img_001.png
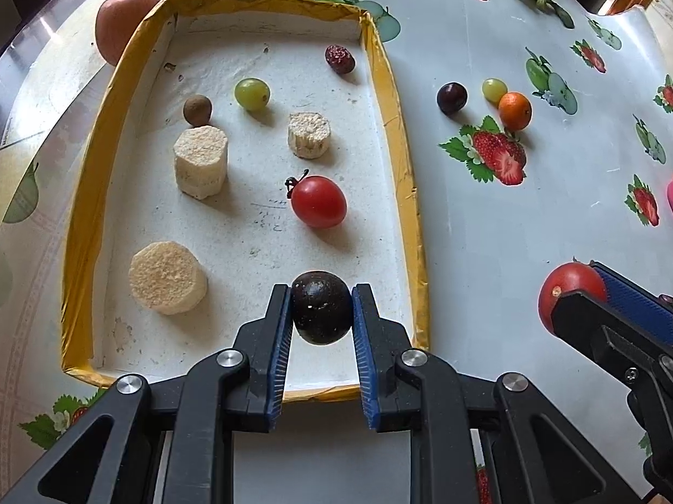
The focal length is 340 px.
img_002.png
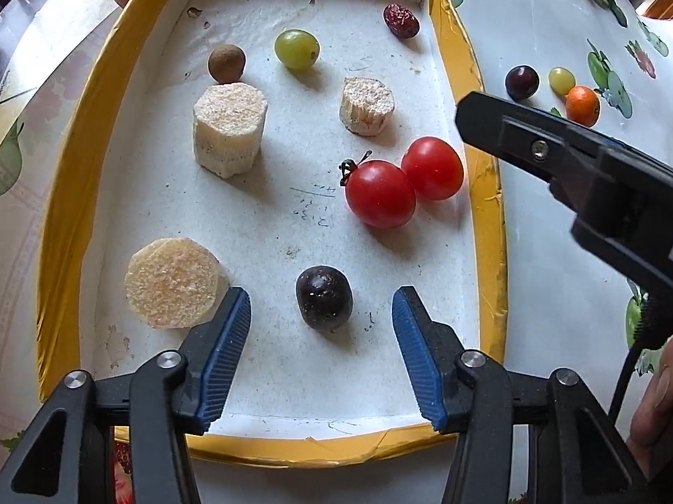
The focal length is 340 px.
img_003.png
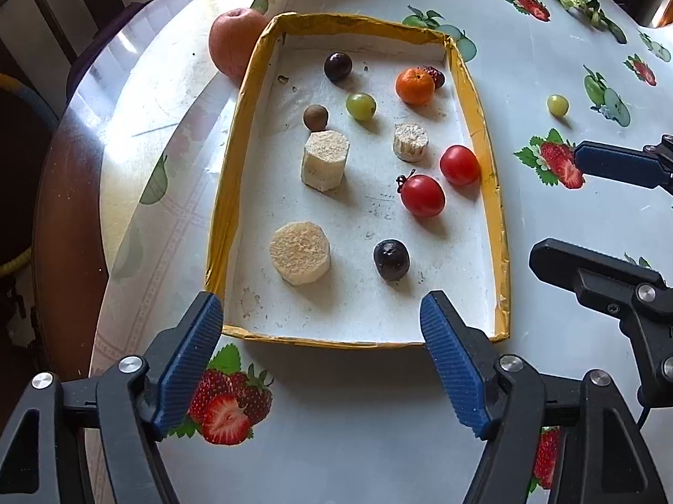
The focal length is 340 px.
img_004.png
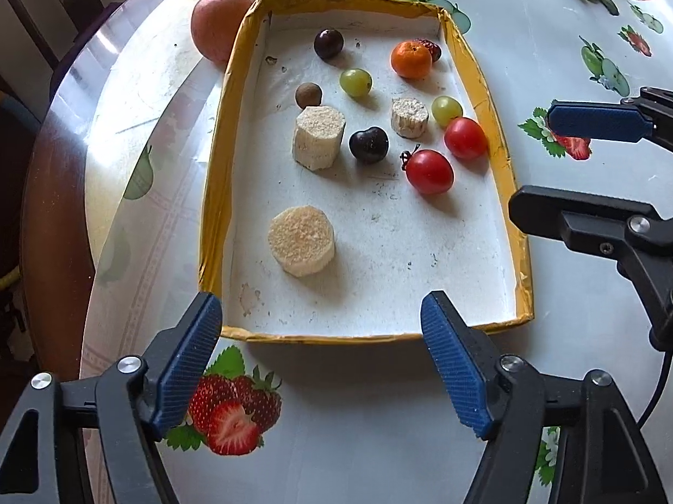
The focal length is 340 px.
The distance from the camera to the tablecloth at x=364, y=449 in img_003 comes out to 7.0 inches.
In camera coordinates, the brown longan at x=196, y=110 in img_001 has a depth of 8.4 inches.
